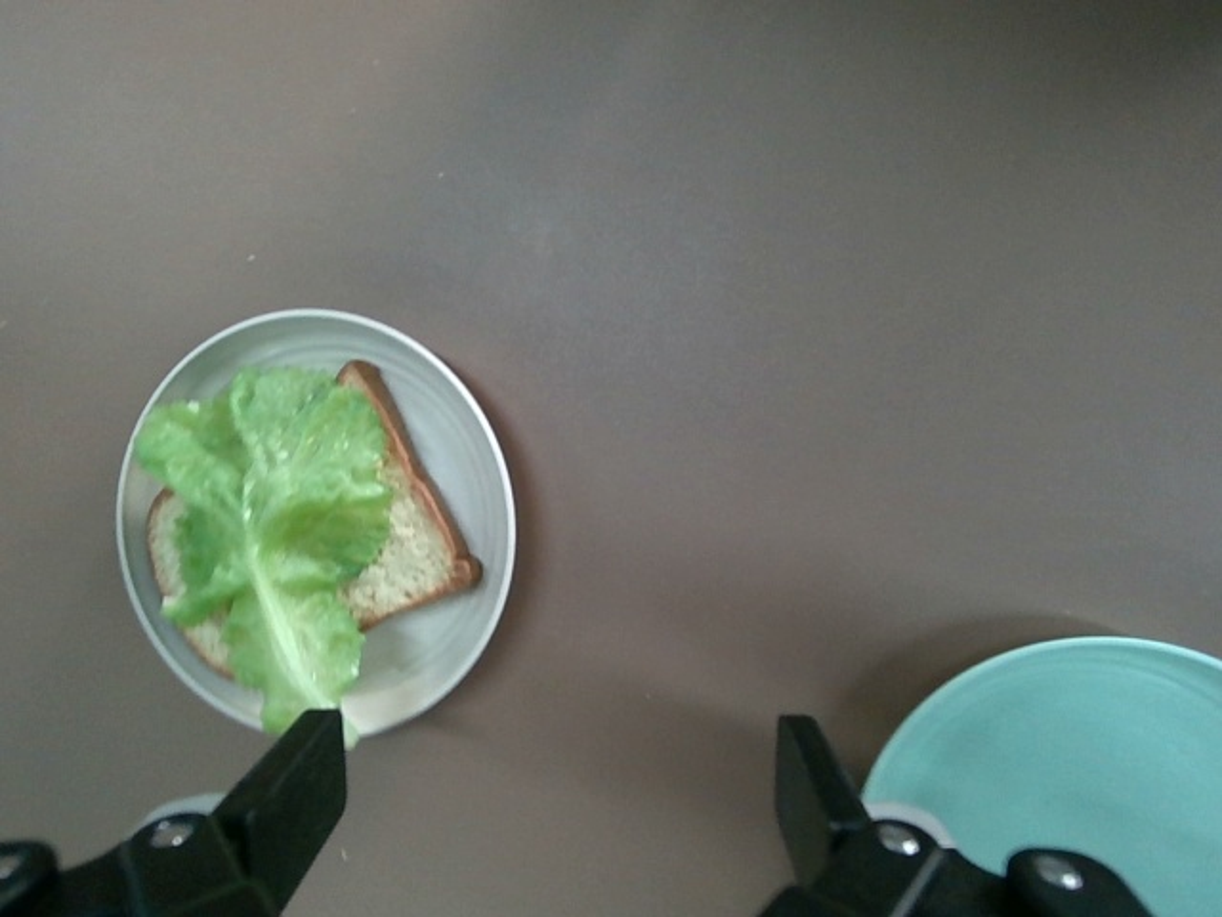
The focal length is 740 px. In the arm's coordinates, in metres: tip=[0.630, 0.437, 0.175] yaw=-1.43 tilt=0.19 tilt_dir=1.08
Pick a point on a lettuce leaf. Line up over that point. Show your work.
Lettuce leaf: pixel (273, 463)
Spot straight below the gripper: (648, 588)
Gap right in the picture ≈ -0.157 m
Gap up in the picture ≈ 0.060 m
Picture right, in the arm's axes = (cos(yaw), sin(yaw)) = (cos(-1.43), sin(-1.43)) = (0.140, -0.990)
Picture up, in the arm's axes = (-sin(yaw), cos(yaw)) = (0.990, 0.140)
Move = gap right × picture right + gap up × picture up = -0.157 × (0.140, -0.990) + 0.060 × (0.990, 0.140) = (0.037, 0.164) m
Target = tip + move = (0.630, 0.437) + (0.037, 0.164) = (0.667, 0.601) m
Distance to move = √(0.037² + 0.164²) = 0.168 m
Already lined up (within 0.02 m)? 0.168 ≥ 0.02, so no
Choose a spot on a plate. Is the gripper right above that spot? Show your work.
Plate: pixel (417, 654)
Spot straight below the gripper: (648, 588)
Gap right in the picture ≈ -0.106 m
Gap up in the picture ≈ -0.030 m
Picture right, in the arm's axes = (cos(yaw), sin(yaw)) = (cos(-1.43), sin(-1.43)) = (0.140, -0.990)
Picture up, in the arm's axes = (-sin(yaw), cos(yaw)) = (0.990, 0.140)
Move = gap right × picture right + gap up × picture up = -0.106 × (0.140, -0.990) + (-0.030) × (0.990, 0.140) = (-0.045, 0.101) m
Target = tip + move = (0.630, 0.437) + (-0.045, 0.101) = (0.585, 0.538) m
Distance to move = √((-0.045)² + 0.101²) = 0.111 m
Lined up (within 0.02 m)? 0.111 ≥ 0.02, so no
